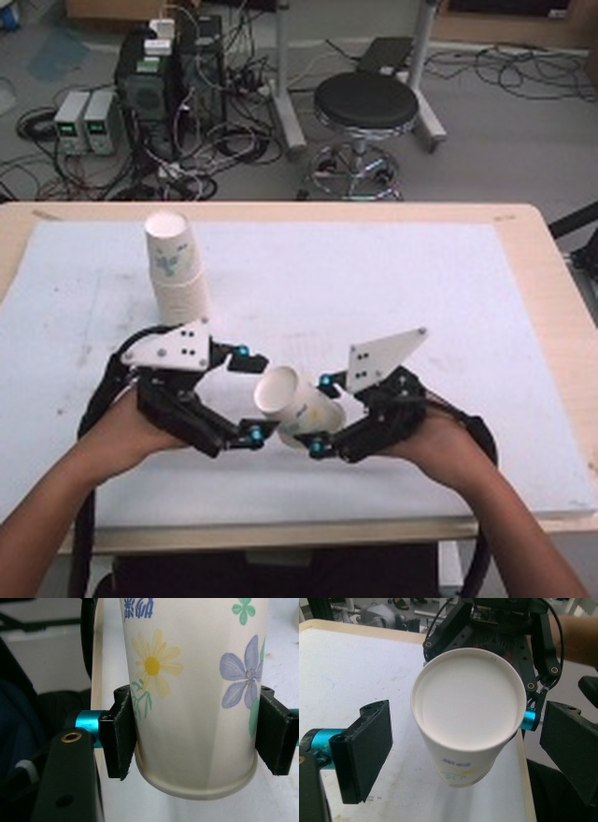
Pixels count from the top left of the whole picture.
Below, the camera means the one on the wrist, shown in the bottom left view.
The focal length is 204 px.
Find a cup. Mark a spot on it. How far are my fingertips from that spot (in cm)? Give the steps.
Where the fingertips would meet: pixel (191, 721), depth ≈ 11.2 cm
Cup: pixel (194, 691), depth ≈ 7.3 cm
Forward = object depth - fingertip depth = 7.3 - 11.2 = -3.9 cm
Right of the fingertips ≈ -0.2 cm
Down from the fingertips ≈ -1.3 cm
Distance = √(forward² + right² + down²) = √((-3.9)² + (-0.2)² + (-1.3)²) = 4.1 cm
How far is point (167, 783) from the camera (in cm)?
8.6
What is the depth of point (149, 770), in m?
0.09
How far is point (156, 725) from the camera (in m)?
0.08
